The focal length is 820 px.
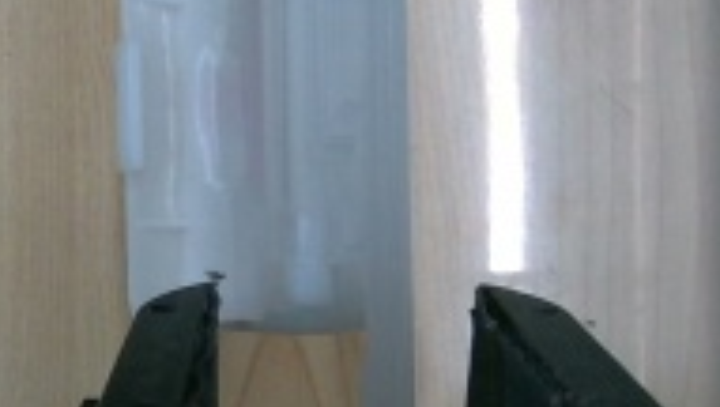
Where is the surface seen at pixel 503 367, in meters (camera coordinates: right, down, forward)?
(0.016, 0.018, 0.092)

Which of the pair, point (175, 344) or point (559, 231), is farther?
point (559, 231)

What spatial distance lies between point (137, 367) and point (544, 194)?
12.0 cm

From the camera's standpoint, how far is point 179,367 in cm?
8.0

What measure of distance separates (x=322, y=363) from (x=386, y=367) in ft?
0.35

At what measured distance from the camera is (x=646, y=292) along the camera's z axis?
180 mm

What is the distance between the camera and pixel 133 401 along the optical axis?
0.07 meters

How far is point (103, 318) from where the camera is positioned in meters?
0.17

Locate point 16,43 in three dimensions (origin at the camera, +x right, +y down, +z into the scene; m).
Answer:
(-0.076, -0.035, 0.178)

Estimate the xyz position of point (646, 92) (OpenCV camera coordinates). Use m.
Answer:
(0.060, -0.023, 0.185)

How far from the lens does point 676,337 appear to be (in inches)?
7.07

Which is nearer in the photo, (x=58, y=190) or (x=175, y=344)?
(x=175, y=344)

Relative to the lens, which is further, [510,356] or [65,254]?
[65,254]

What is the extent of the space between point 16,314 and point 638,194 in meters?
0.14

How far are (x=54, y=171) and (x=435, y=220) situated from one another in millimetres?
83

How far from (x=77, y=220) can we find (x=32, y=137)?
21 mm

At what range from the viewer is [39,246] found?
174 mm

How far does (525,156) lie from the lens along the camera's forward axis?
181 mm

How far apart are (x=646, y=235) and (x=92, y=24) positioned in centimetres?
12.8

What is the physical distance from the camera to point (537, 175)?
18.1 centimetres

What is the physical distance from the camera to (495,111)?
0.597ft
